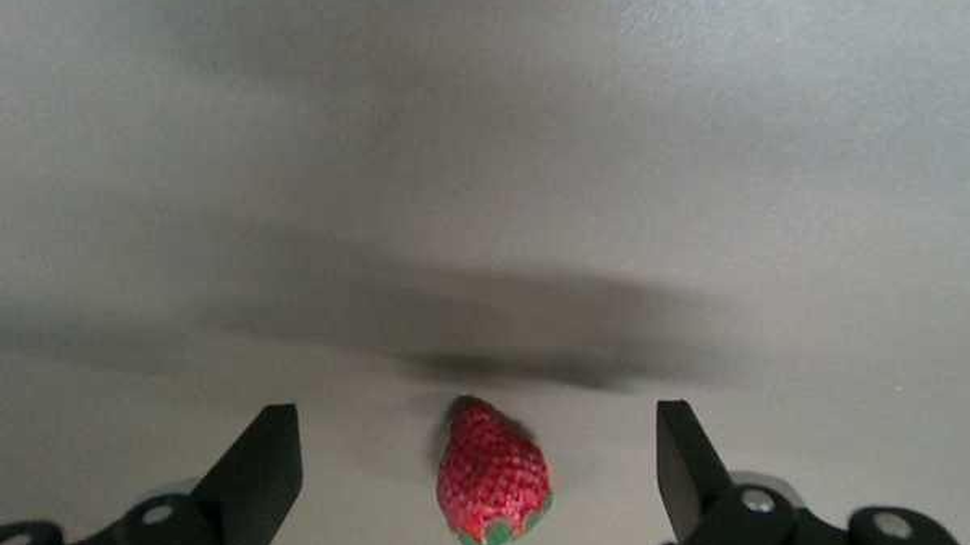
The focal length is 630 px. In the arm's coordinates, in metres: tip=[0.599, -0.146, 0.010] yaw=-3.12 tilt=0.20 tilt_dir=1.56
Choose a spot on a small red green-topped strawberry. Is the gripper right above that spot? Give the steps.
Small red green-topped strawberry: pixel (493, 474)
Spot straight below the gripper: (483, 381)
Offset right in the image ≈ 0.003 m
Offset up in the image ≈ -0.017 m
Image right, in the arm's axes = (cos(yaw), sin(yaw)) = (cos(-3.12), sin(-3.12)) = (-1.000, -0.022)
Image up, in the arm's axes = (-sin(yaw), cos(yaw)) = (0.022, -1.000)
Move = offset right · image right + offset up · image up = 0.003 · (-1.000, -0.022) + (-0.017) · (0.022, -1.000) = (-0.003, 0.017) m
New position = tip + move = (0.599, -0.146) + (-0.003, 0.017) = (0.596, -0.129) m
Length of the move = √((-0.003)² + 0.017²) = 0.017 m
Lined up (within 0.02 m)? 0.017 < 0.02, so yes
